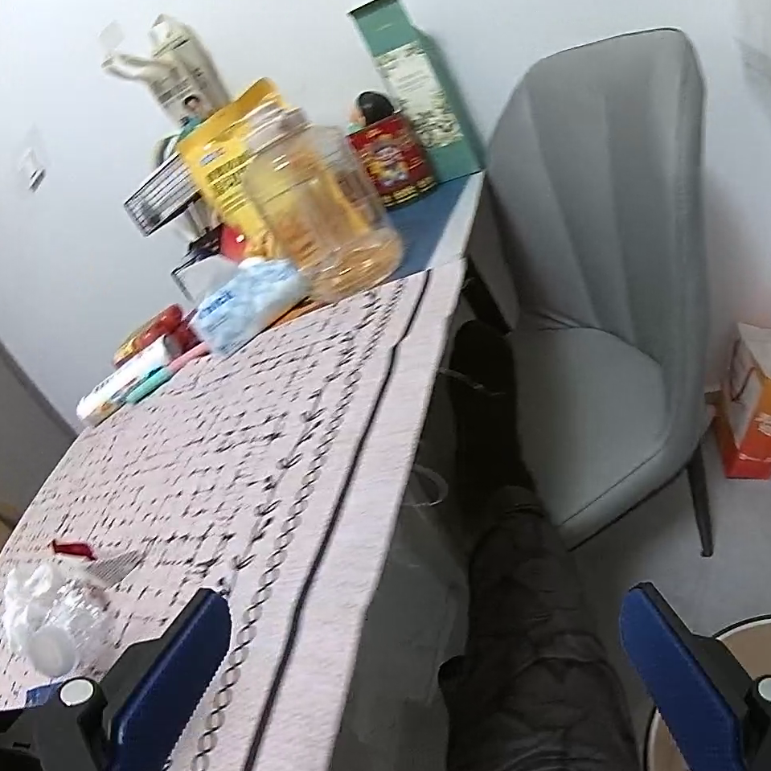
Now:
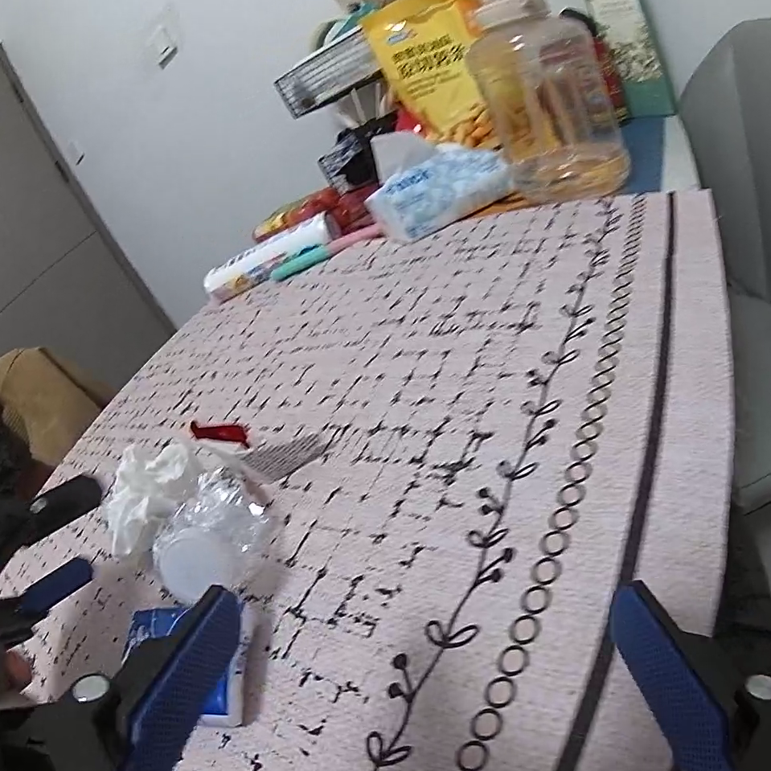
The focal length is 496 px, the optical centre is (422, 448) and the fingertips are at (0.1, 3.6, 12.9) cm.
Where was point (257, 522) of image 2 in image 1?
[98, 619]
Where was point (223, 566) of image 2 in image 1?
[76, 653]
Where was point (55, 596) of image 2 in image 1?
out of view
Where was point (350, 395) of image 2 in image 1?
[160, 511]
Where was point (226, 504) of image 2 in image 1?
[74, 608]
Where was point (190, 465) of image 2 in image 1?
[55, 579]
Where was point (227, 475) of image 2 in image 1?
[77, 585]
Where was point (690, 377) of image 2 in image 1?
[375, 463]
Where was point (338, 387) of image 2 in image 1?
[155, 505]
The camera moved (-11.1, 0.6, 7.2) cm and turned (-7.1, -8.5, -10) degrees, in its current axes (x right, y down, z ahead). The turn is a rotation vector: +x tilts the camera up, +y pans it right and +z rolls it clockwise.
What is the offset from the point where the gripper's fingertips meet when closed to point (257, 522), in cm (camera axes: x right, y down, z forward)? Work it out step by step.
Match in image 1: (98, 619)
Lens distortion: too large to triangulate
Estimated depth ≈ 24.1 cm
Right of the camera ≈ -8.4 cm
Down from the camera ≈ 3.8 cm
From the fingertips = (right, down, depth) − fingertips = (-8.4, 3.8, 24.1) − (0.1, 3.6, 12.9) = (-8.5, 0.2, 11.2) cm
Between the fingers? no
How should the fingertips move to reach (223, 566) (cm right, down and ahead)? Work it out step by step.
Match in image 1: (76, 653)
Lens distortion: too large to triangulate
Estimated depth ≈ 19.1 cm
Right of the camera ≈ -8.3 cm
Down from the camera ≈ 4.9 cm
From the fingertips = (right, down, depth) − fingertips = (-8.3, 4.9, 19.1) − (0.1, 3.6, 12.9) = (-8.4, 1.3, 6.2) cm
Between the fingers? no
